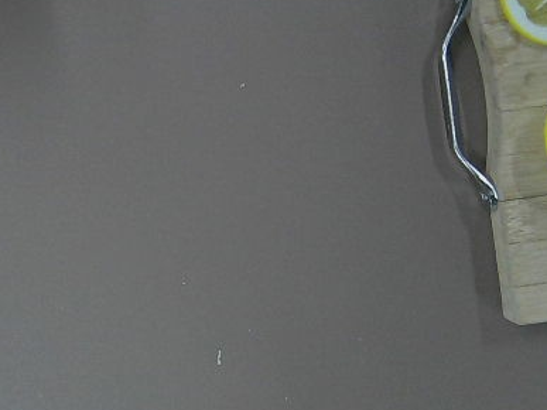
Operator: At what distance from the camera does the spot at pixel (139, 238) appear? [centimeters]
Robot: 34.4
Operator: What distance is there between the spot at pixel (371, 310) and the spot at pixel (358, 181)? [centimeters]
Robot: 6.9
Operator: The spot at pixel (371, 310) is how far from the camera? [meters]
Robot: 0.358
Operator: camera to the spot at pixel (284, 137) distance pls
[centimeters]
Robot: 34.9
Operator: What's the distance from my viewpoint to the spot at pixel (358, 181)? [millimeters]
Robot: 354
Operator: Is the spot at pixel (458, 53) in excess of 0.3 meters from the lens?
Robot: Yes.
